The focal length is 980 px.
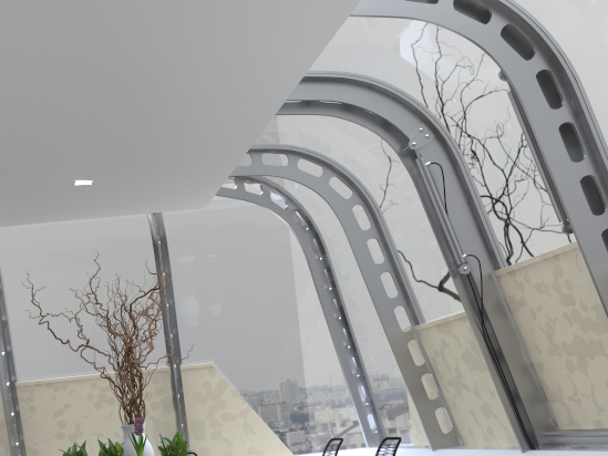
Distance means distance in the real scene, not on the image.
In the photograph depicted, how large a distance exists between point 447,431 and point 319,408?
1971 mm

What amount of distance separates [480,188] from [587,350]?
4.27 ft

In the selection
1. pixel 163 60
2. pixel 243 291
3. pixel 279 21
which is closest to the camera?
pixel 279 21

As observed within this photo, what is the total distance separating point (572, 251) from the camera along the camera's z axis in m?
5.46

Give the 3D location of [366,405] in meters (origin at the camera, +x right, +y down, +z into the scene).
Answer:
(0.61, 1.75, 9.59)

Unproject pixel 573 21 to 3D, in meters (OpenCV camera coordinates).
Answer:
(1.33, -1.02, 4.85)

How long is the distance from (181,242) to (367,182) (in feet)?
7.63

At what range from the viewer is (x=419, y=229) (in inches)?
290

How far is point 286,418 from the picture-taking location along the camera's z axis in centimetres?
964

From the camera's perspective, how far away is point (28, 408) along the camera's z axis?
943 cm

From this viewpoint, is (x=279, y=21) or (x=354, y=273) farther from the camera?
(x=354, y=273)

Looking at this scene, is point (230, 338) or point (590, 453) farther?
point (230, 338)

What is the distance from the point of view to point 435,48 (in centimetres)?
575

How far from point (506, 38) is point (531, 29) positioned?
141 millimetres

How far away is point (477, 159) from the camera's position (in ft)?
20.5

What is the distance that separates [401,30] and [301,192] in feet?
11.1

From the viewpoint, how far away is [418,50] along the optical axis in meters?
5.84

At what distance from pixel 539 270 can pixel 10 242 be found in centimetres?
534

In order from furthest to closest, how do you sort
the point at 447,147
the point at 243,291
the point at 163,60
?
the point at 243,291 > the point at 447,147 > the point at 163,60

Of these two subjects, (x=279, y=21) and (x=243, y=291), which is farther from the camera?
(x=243, y=291)

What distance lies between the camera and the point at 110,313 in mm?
9460

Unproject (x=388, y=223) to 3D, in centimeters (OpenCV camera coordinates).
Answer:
(68, -4, 787)

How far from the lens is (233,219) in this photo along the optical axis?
30.6 feet
